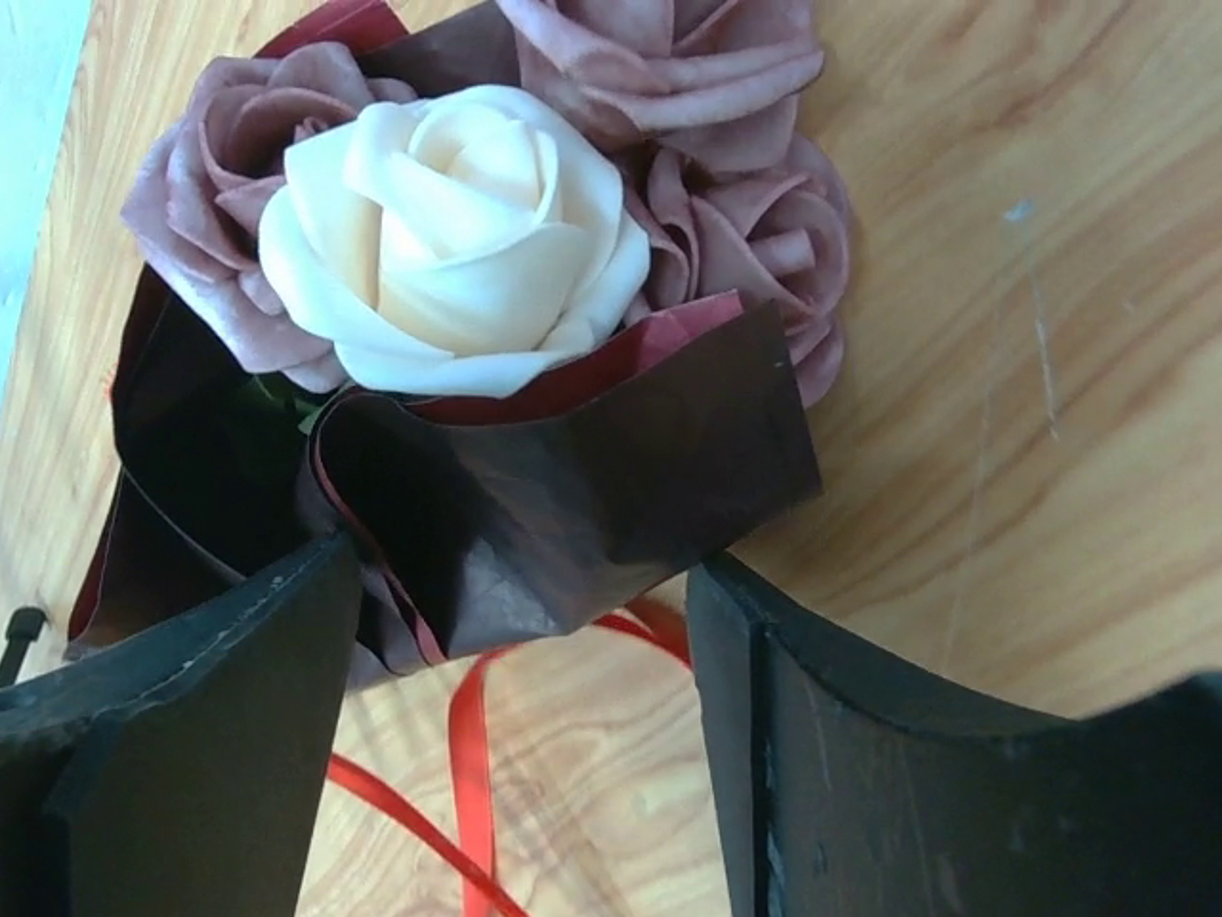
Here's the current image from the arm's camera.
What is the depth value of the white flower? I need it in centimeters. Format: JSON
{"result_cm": 9.7}
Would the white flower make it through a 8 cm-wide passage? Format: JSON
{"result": true}
